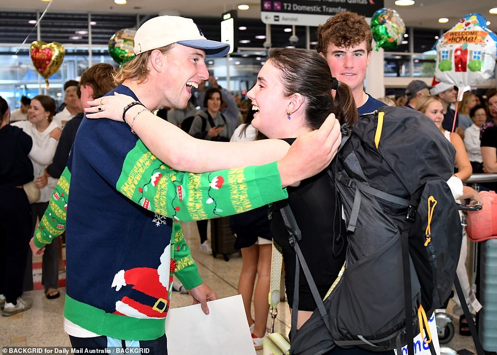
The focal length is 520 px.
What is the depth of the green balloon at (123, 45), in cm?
516.4
